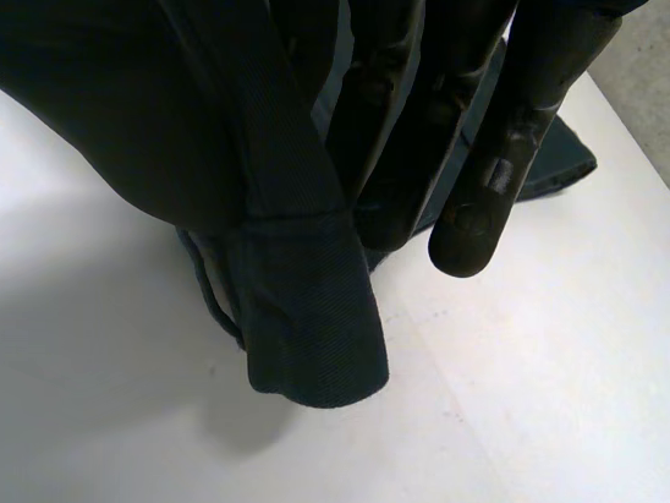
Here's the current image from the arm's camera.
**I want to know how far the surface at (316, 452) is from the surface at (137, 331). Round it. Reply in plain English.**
Straight line: 0.08 m.

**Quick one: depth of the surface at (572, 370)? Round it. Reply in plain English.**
The surface at (572, 370) sits about 0.28 m away.

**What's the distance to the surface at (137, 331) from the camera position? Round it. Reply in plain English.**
I'd estimate 0.16 m.

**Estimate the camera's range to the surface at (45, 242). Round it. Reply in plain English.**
About 0.16 m.

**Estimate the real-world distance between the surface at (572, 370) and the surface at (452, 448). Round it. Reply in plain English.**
Just about 0.12 m.

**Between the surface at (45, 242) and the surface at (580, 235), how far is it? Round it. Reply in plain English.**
roughly 0.36 m

